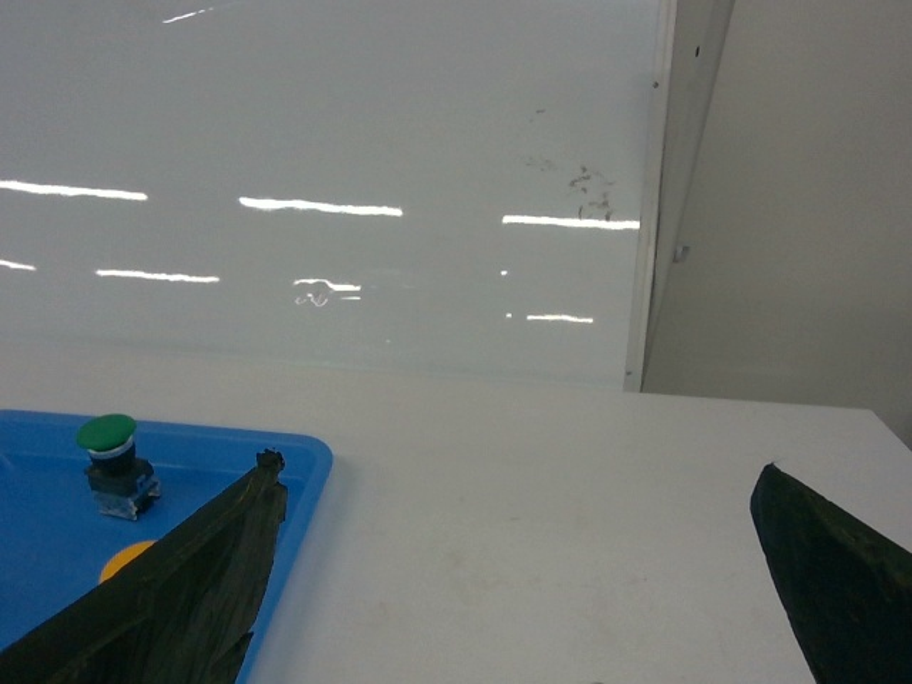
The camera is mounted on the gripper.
Quick check: is the gripper on the right side of the shallow blue tray at 74,545? Yes or no?
Answer:
yes
The gripper should line up with the green button; which way should it move sideways?
Answer:
left
Image-space vertical direction needed to move the green button onto the shallow blue tray at 74,545: up or down?
Answer:
down
